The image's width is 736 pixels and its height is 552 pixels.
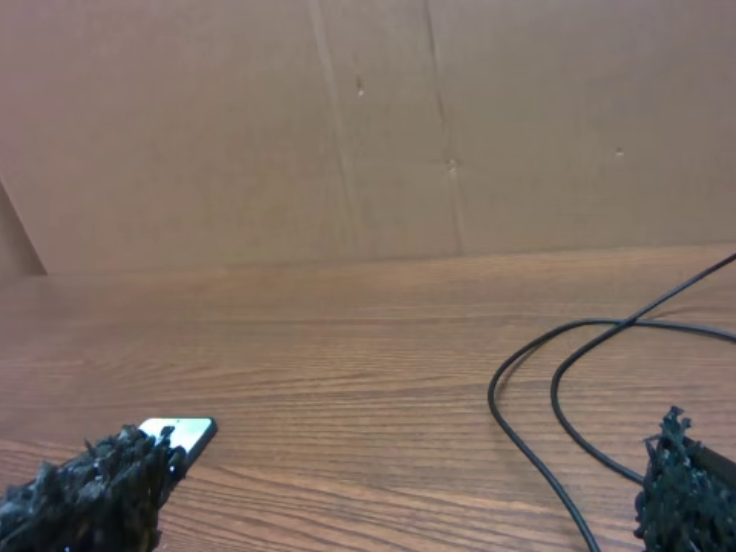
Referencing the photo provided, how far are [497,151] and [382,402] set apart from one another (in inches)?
13.18

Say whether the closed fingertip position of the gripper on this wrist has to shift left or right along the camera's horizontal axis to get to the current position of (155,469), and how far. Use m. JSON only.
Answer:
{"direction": "left", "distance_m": 0.047}

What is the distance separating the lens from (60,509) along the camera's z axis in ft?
0.23

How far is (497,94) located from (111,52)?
54.8cm

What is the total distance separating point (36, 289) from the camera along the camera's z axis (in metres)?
0.94

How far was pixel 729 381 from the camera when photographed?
34.0 cm

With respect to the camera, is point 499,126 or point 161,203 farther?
point 161,203

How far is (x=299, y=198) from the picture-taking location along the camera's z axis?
0.71 m

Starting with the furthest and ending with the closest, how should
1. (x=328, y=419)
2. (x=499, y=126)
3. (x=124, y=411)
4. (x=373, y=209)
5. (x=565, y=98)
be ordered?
1. (x=373, y=209)
2. (x=499, y=126)
3. (x=565, y=98)
4. (x=124, y=411)
5. (x=328, y=419)

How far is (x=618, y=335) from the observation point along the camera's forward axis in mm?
420

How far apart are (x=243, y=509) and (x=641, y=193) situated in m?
0.51

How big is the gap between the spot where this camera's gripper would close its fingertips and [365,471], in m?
0.28

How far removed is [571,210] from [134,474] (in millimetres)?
576

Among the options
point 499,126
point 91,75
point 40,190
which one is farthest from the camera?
point 40,190

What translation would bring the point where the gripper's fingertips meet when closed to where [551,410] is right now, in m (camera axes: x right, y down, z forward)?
(0.128, 0.066, 0.265)

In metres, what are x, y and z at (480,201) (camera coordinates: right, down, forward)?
(0.142, -0.093, 0.614)

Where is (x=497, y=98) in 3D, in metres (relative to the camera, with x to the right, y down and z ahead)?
(0.149, -0.202, 0.555)

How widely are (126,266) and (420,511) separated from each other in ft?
2.52

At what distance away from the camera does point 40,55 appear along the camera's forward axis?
77.9 cm

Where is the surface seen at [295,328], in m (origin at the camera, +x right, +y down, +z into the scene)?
(-0.080, 0.059, 0.568)

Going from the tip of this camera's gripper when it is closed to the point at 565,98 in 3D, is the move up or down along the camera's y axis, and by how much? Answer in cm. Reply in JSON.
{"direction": "up", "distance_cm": 22.9}

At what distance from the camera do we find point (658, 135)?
19.97 inches

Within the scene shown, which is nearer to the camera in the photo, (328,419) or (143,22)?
(328,419)

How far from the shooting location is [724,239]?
52.4 cm

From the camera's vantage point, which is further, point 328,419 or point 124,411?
point 124,411

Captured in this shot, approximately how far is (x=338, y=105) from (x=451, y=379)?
0.39 metres

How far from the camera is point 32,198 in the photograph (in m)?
0.92
